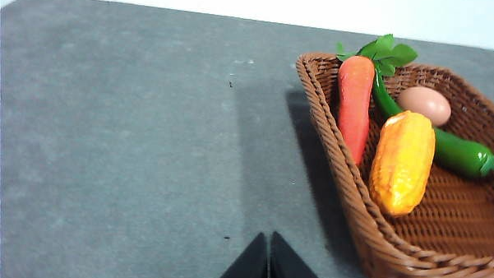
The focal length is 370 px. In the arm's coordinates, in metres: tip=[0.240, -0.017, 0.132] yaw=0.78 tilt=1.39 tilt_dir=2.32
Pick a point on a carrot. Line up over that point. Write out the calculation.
Carrot: pixel (355, 104)
Where the gripper would land: below the picture
Offset right in the picture ~ 0.091 m
Offset up in the picture ~ 0.247 m
Picture right, in the arm's axes = (cos(yaw), sin(yaw)) = (cos(0.78), sin(0.78)) = (0.711, 0.703)
Picture up, in the arm's axes = (-sin(yaw), cos(yaw)) = (-0.703, 0.711)
Move = offset right * picture right + offset up * picture up = 0.091 * (0.711, 0.703) + 0.247 * (-0.703, 0.711) = (-0.109, 0.240) m
New position = tip + move = (0.240, -0.017) + (-0.109, 0.240) = (0.131, 0.223) m
Length of the move = sqrt((-0.109)**2 + 0.240**2) = 0.264 m
Lined up before moving (within 0.02 m)? 0.264 >= 0.02, so no
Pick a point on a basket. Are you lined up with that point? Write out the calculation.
Basket: pixel (427, 261)
Where the gripper would land: below the picture
Offset right in the picture ~ 0.091 m
Offset up in the picture ~ 0.051 m
Picture right, in the arm's axes = (cos(yaw), sin(yaw)) = (cos(0.78), sin(0.78)) = (0.711, 0.703)
Picture up, in the arm's axes = (-sin(yaw), cos(yaw)) = (-0.703, 0.711)
Move = offset right * picture right + offset up * picture up = 0.091 * (0.711, 0.703) + 0.051 * (-0.703, 0.711) = (0.029, 0.100) m
New position = tip + move = (0.240, -0.017) + (0.029, 0.100) = (0.269, 0.083) m
Length of the move = sqrt(0.029**2 + 0.100**2) = 0.104 m
Lined up (within 0.02 m)? 0.104 >= 0.02, so no
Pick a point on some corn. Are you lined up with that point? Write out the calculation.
Corn: pixel (402, 163)
Where the gripper would land: below the picture
Offset right in the picture ~ 0.107 m
Offset up in the picture ~ 0.148 m
Picture right, in the arm's axes = (cos(yaw), sin(yaw)) = (cos(0.78), sin(0.78)) = (0.711, 0.703)
Picture up, in the arm's axes = (-sin(yaw), cos(yaw)) = (-0.703, 0.711)
Move = offset right * picture right + offset up * picture up = 0.107 * (0.711, 0.703) + 0.148 * (-0.703, 0.711) = (-0.028, 0.180) m
New position = tip + move = (0.240, -0.017) + (-0.028, 0.180) = (0.212, 0.163) m
Length of the move = sqrt((-0.028)**2 + 0.180**2) = 0.182 m
Lined up (within 0.02 m)? 0.182 >= 0.02, so no
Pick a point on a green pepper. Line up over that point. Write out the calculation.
Green pepper: pixel (460, 153)
Where the gripper would land: below the picture
Offset right in the picture ~ 0.186 m
Offset up in the picture ~ 0.205 m
Picture right, in the arm's axes = (cos(yaw), sin(yaw)) = (cos(0.78), sin(0.78)) = (0.711, 0.703)
Picture up, in the arm's axes = (-sin(yaw), cos(yaw)) = (-0.703, 0.711)
Move = offset right * picture right + offset up * picture up = 0.186 * (0.711, 0.703) + 0.205 * (-0.703, 0.711) = (-0.012, 0.277) m
New position = tip + move = (0.240, -0.017) + (-0.012, 0.277) = (0.228, 0.260) m
Length of the move = sqrt((-0.012)**2 + 0.277**2) = 0.277 m
Lined up before moving (within 0.02 m)? 0.277 >= 0.02, so no
